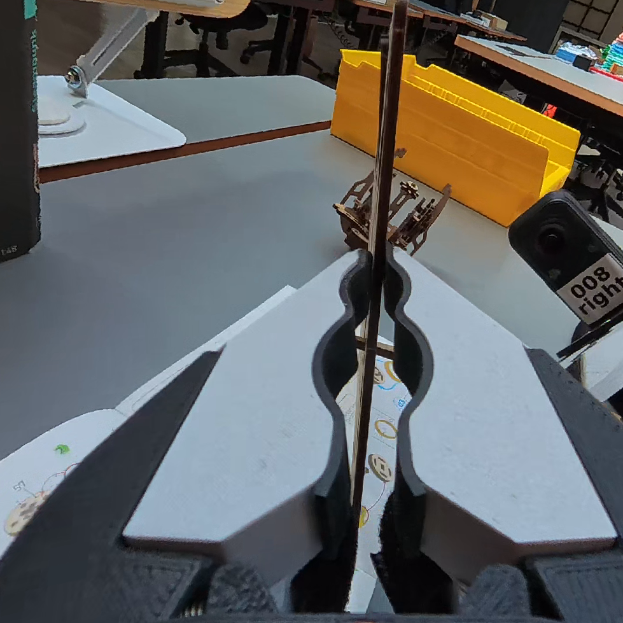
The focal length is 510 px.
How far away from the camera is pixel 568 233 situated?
282 mm

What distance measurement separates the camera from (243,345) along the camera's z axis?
10.1 cm

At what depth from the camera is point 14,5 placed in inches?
9.72

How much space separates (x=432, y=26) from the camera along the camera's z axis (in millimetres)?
4277

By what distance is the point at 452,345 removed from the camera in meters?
0.094

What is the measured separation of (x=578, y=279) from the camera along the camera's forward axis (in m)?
0.290

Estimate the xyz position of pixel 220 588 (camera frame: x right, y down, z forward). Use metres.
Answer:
(-0.009, 0.031, 0.062)

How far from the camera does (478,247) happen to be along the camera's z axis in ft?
1.690

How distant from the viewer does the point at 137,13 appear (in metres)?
0.450

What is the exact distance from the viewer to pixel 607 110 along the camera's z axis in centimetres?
156.3
